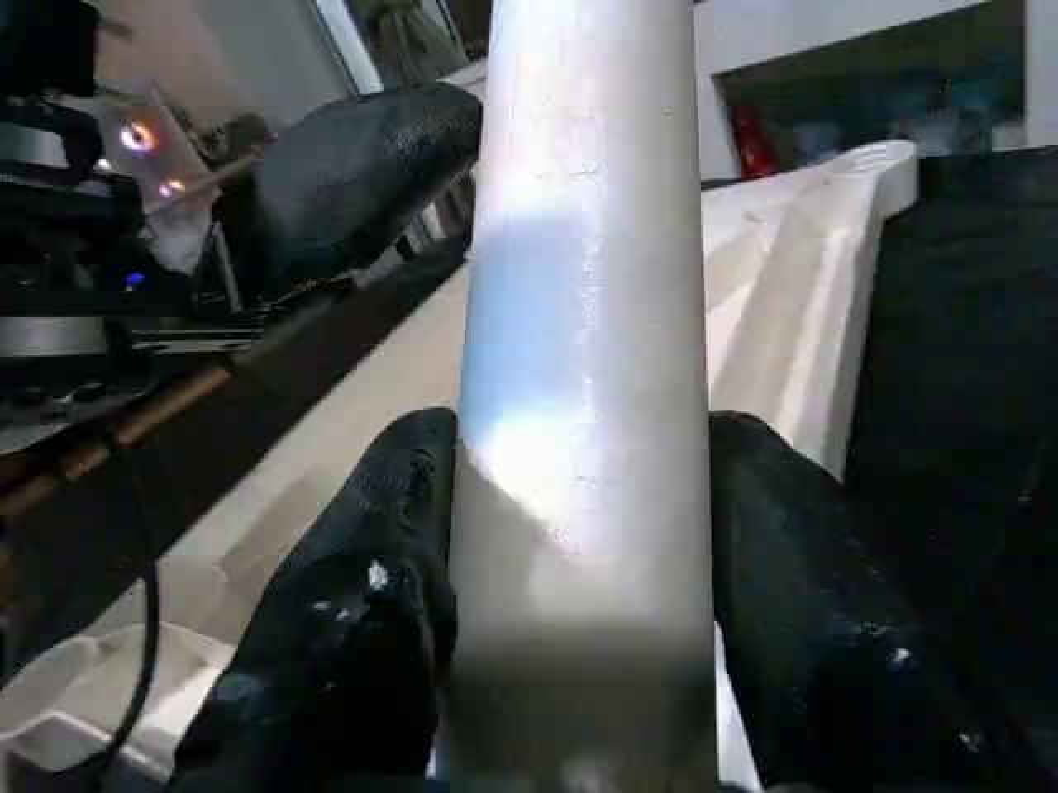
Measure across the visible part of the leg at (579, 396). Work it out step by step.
True span: about 3.6 cm
Endpoints: (459, 398), (705, 394)
Apparent span = sqrt((705 - 459)^2 + (398 - 394)^2) = 246 px
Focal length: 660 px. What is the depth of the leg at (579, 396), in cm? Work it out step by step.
Distance = focal length * true span / apparent span = 660 * 3.6 / 246 = 9.7 cm
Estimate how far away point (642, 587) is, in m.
0.08
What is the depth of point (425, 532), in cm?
8.2
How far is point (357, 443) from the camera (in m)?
0.46
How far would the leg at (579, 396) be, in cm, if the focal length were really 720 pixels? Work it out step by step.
Distance = focal length * true span / apparent span = 720 * 3.6 / 246 = 10.5 cm
